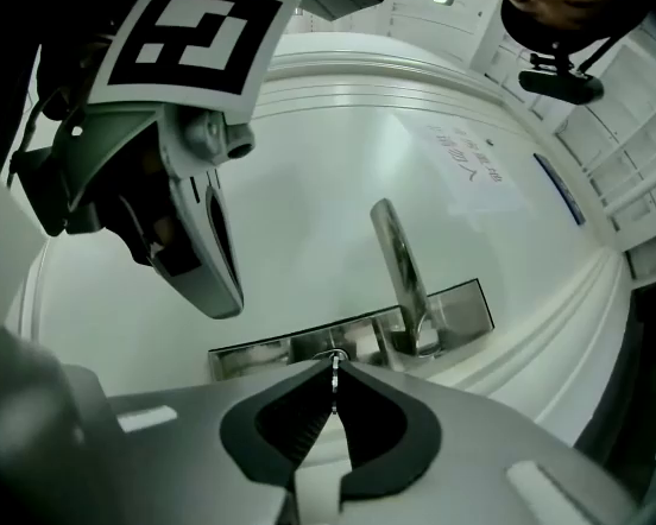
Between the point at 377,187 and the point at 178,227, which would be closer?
the point at 178,227

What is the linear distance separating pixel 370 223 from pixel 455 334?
17.1cm

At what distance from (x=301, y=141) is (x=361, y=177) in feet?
0.43

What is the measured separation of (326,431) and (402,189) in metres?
0.31

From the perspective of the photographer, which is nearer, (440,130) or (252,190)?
(252,190)

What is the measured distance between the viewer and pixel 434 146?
287 mm

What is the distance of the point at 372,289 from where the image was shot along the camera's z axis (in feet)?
0.64

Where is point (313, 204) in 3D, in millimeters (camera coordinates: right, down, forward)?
(-20, -77, 235)

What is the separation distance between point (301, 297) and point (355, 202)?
144mm

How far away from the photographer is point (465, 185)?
25.2cm

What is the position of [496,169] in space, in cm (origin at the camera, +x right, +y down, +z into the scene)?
(36.3, -21.4, 27.7)

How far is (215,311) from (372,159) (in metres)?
0.29

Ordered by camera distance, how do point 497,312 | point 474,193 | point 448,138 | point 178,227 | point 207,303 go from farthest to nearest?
point 448,138
point 474,193
point 497,312
point 207,303
point 178,227

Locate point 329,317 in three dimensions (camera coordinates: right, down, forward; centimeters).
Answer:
(0.1, 5.9, 18.5)

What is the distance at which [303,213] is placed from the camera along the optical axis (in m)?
0.23

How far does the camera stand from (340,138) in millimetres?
288

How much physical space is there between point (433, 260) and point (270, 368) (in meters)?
0.23

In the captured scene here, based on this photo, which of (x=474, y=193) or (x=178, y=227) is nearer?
(x=178, y=227)

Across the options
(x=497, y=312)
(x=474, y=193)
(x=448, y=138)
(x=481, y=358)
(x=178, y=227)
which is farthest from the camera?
(x=448, y=138)

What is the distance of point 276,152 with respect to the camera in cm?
27.5

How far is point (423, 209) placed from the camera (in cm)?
23.3

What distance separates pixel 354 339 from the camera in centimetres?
16.7

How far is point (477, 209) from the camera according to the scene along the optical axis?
0.23 metres
